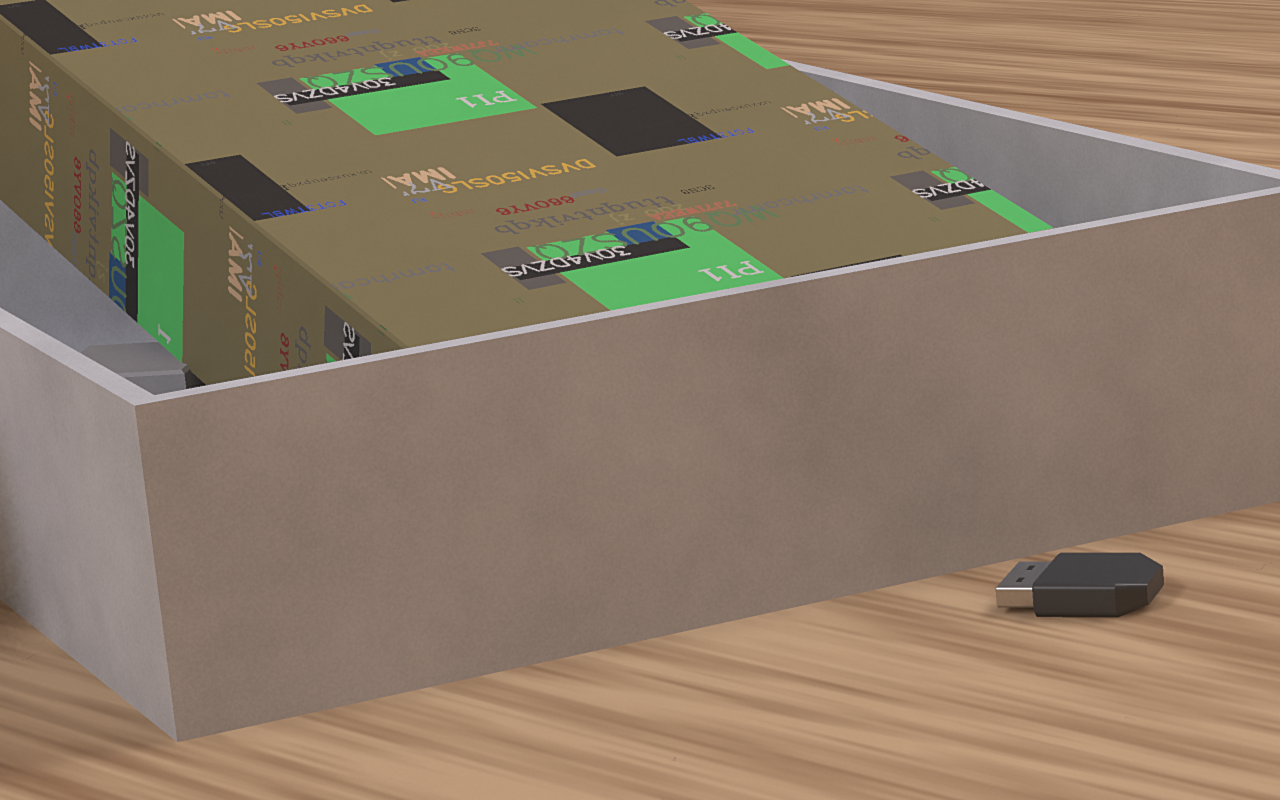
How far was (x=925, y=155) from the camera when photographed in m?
1.095

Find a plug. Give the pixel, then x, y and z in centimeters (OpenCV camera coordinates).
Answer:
(1082, 584), at (9.8, 4.1, 91.9)

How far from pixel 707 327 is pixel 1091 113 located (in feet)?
2.143

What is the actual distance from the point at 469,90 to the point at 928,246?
148 millimetres

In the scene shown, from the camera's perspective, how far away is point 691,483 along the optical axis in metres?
0.936

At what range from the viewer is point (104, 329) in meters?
1.286

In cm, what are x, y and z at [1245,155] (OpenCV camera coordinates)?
(21.1, -8.5, 144.5)

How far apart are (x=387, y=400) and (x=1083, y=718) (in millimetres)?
168

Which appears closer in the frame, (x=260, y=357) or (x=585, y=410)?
(x=585, y=410)

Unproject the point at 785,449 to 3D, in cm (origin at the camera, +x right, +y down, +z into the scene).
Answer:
(3.3, 1.1, 94.4)

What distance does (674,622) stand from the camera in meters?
0.940

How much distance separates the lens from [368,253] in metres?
1.016

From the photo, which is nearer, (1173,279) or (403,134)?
(1173,279)

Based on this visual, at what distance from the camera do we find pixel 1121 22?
5.817 ft

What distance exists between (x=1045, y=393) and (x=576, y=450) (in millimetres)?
119

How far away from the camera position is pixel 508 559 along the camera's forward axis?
921 millimetres

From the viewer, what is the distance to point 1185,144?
4.846 feet

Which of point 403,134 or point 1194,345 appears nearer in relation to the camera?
point 1194,345
